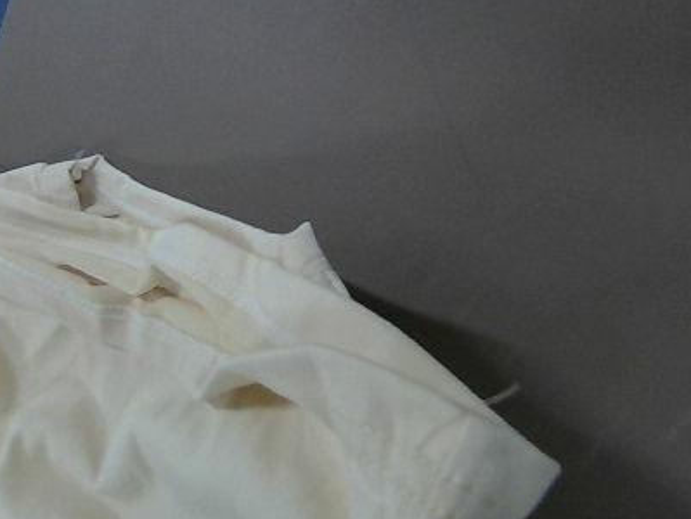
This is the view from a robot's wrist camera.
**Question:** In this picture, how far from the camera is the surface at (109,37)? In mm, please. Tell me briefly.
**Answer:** The surface at (109,37) sits 347 mm from the camera.

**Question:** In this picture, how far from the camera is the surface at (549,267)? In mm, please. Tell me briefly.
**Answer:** The surface at (549,267) sits 297 mm from the camera.

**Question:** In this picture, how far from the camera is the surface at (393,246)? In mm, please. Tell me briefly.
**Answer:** The surface at (393,246) sits 314 mm from the camera.

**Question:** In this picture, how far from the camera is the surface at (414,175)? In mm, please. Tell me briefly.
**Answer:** The surface at (414,175) sits 310 mm from the camera.

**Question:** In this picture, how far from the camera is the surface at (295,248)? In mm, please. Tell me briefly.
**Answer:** The surface at (295,248) sits 305 mm from the camera.

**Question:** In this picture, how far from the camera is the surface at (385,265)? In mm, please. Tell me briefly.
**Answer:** The surface at (385,265) sits 316 mm from the camera.

